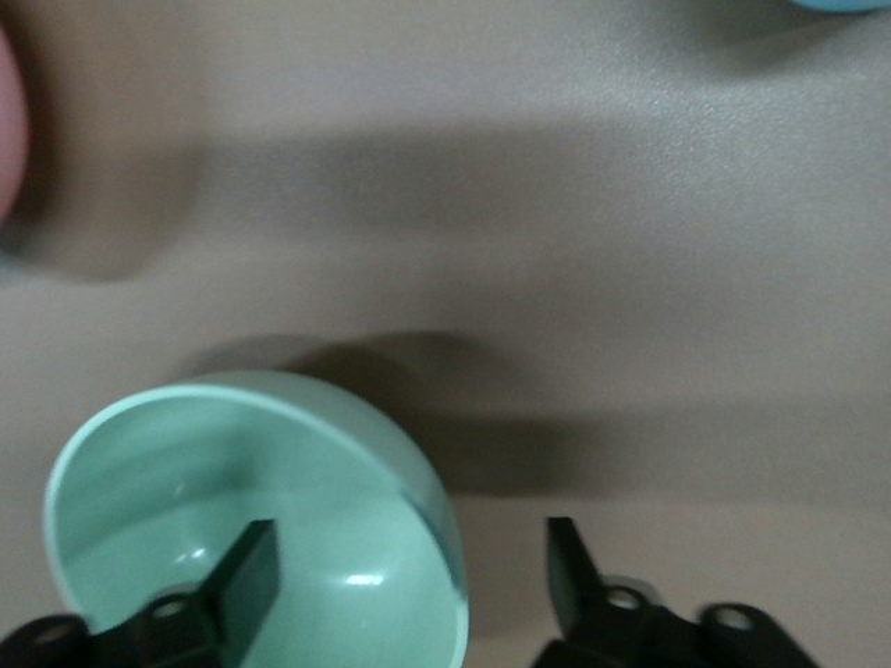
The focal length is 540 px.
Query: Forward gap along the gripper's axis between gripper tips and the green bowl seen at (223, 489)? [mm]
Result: approx. 49 mm
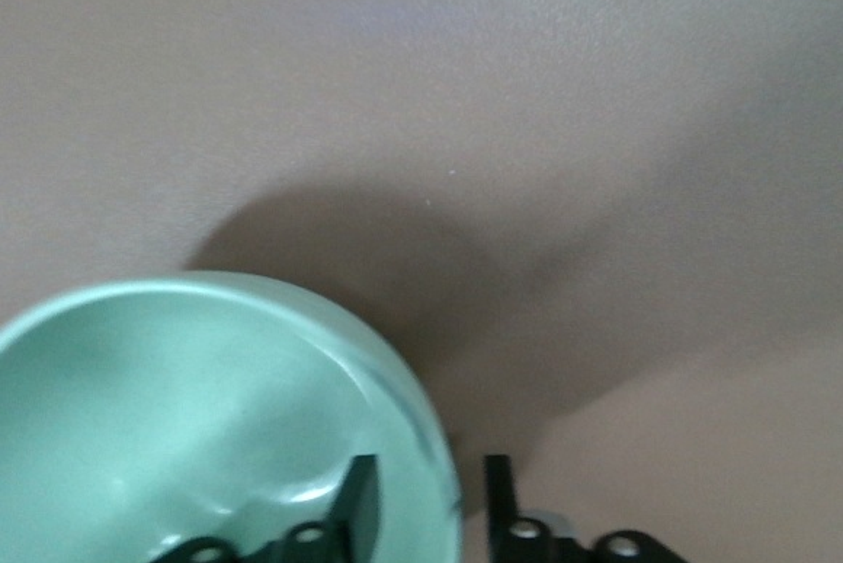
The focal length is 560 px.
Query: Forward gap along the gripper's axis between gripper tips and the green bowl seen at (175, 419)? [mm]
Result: approx. 28 mm
